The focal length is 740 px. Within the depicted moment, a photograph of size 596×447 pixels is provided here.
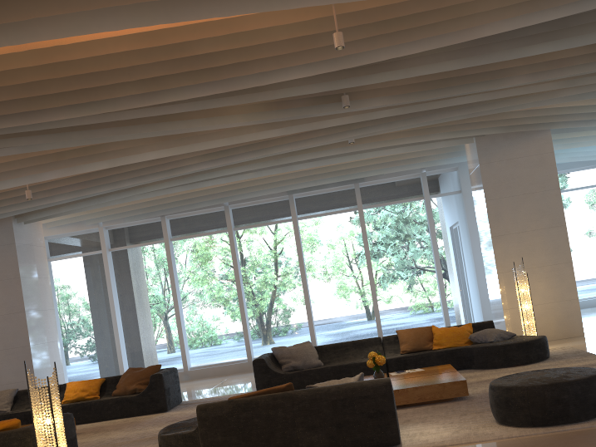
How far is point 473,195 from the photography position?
45.2ft

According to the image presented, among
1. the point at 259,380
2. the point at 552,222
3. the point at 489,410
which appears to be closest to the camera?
the point at 489,410

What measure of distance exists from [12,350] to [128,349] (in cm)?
296

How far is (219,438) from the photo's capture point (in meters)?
6.07

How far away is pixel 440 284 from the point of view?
49.0 ft

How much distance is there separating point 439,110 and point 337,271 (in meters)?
5.81

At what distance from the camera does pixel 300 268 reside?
600 inches

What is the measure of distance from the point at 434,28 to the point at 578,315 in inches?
279

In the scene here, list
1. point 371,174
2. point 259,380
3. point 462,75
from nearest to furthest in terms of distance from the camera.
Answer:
point 462,75
point 259,380
point 371,174

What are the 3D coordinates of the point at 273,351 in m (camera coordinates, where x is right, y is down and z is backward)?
(-0.36, 1.94, -11.03)

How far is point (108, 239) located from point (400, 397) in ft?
32.1

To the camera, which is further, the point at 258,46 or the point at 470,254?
the point at 470,254

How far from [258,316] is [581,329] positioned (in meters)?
6.44

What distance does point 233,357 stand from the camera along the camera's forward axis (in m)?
15.4

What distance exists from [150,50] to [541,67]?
185 inches

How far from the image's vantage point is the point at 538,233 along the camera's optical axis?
490 inches

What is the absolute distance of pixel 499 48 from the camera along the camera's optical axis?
25.9ft

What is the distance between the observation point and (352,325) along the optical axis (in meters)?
15.3

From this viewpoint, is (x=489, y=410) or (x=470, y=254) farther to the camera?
(x=470, y=254)

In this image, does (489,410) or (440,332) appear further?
(440,332)

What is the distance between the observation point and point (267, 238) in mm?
15592

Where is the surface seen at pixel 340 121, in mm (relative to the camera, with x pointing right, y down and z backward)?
(551, -1319, -9732)

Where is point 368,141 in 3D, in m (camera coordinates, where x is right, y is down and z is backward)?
(1.10, -1.27, -11.65)
